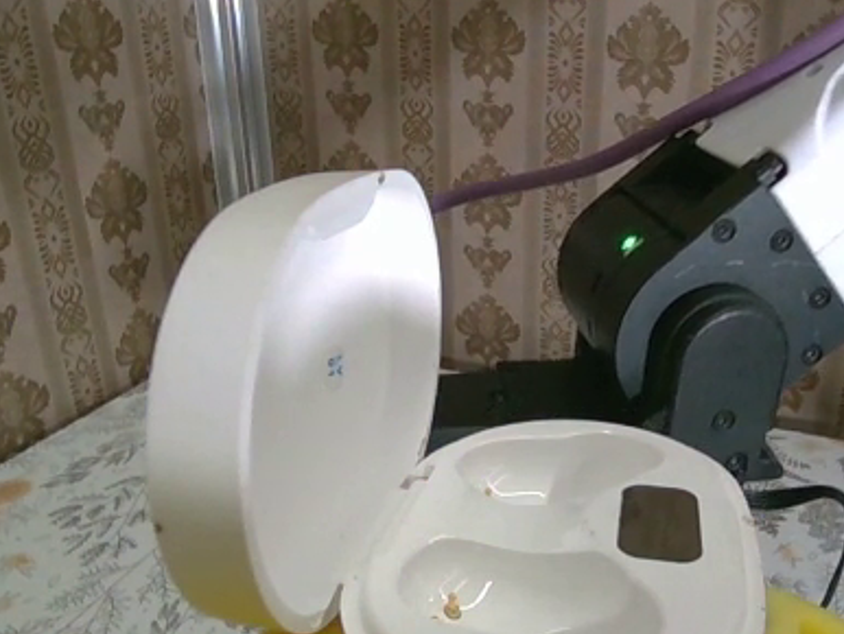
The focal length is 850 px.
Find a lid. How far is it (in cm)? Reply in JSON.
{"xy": [287, 394], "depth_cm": 7.9}
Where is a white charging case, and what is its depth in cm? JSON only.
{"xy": [571, 611], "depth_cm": 7.6}
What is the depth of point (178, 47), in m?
0.767
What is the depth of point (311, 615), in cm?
7.2
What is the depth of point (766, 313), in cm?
22.2
